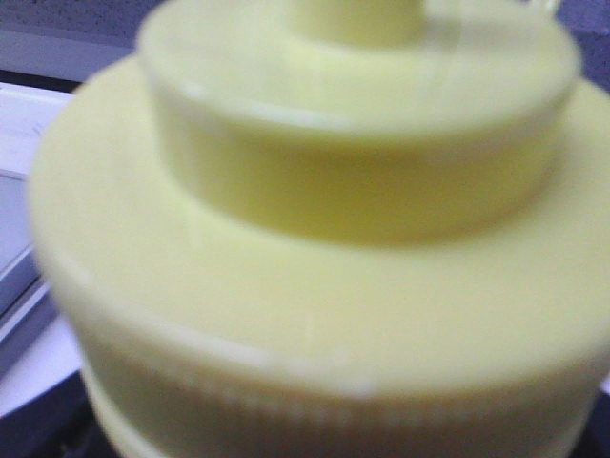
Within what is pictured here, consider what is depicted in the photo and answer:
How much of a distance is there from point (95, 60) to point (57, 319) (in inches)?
9.06

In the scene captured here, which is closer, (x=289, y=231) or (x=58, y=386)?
(x=58, y=386)

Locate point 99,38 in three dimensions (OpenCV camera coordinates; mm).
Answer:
(-152, -134, 355)

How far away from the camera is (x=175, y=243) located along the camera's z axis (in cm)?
12.3

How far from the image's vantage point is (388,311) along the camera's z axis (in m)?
0.097

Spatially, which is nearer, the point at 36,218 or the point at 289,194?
the point at 289,194

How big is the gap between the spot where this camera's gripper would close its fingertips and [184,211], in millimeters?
51

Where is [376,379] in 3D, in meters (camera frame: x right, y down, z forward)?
(0.014, 0.029, 0.085)

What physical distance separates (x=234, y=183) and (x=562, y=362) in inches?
3.35

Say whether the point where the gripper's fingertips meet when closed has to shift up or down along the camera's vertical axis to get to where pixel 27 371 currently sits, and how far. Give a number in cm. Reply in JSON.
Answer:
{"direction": "down", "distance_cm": 3.5}

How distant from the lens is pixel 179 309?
0.347 ft

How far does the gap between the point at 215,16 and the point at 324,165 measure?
0.201 feet

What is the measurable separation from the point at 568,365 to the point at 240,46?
4.29 inches

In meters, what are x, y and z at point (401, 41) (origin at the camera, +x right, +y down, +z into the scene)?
(0.025, -0.044, 0.118)

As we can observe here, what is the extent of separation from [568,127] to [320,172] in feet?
0.247

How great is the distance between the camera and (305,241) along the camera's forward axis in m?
0.117

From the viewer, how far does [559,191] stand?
0.118 meters

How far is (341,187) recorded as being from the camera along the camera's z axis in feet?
0.390

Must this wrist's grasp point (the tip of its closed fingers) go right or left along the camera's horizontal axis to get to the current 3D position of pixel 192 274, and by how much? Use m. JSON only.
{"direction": "left", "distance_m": 0.030}

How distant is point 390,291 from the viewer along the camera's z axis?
0.101 metres

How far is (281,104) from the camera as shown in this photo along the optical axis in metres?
0.122

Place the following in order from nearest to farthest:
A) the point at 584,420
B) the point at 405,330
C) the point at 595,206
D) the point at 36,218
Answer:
the point at 584,420 < the point at 405,330 < the point at 595,206 < the point at 36,218

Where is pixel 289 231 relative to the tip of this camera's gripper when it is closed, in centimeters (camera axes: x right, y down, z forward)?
(-0.6, -2.9, 0.3)

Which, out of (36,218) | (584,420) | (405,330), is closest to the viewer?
(584,420)

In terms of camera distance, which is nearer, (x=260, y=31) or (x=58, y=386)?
(x=58, y=386)

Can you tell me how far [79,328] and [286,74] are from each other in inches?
3.26

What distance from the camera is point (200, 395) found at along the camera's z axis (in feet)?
0.297
